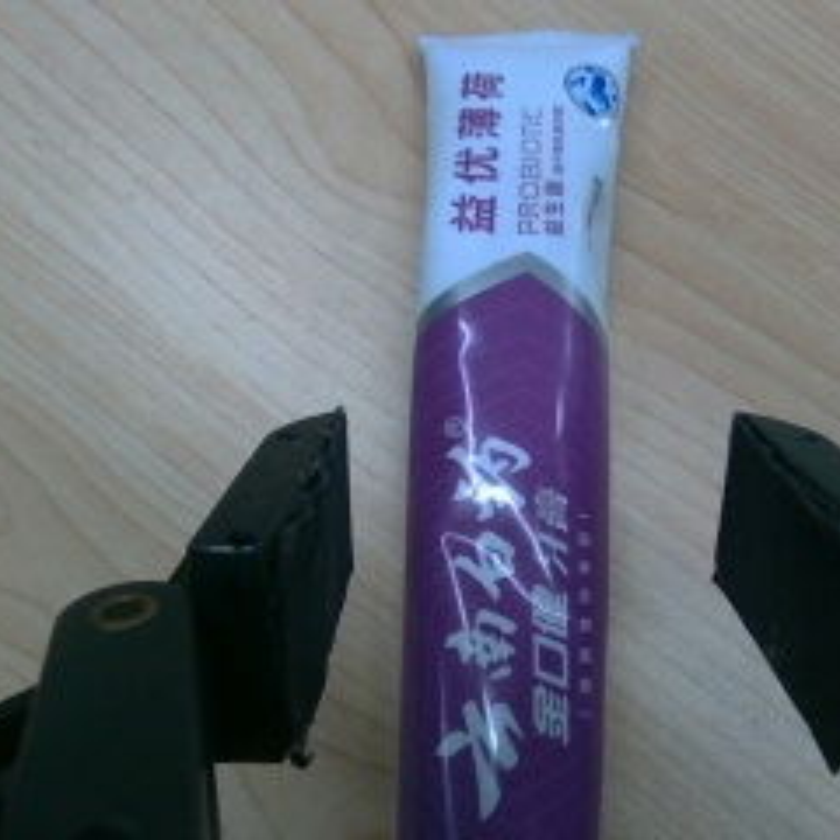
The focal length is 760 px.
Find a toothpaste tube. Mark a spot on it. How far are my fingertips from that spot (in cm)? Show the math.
Where the fingertips would meet: pixel (530, 478), depth ~ 11.2 cm
Toothpaste tube: pixel (519, 435), depth ~ 10.3 cm
Ahead = object depth - fingertip depth = 10.3 - 11.2 = -0.9 cm
Right of the fingertips ~ -0.2 cm
Down from the fingertips ~ -0.6 cm
Straight-line distance = sqrt(ahead**2 + right**2 + down**2) = sqrt((-0.9)**2 + (-0.2)**2 + (-0.6)**2) = 1.1 cm
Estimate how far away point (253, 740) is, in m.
0.073
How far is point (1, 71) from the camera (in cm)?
16.0
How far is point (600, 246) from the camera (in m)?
0.135
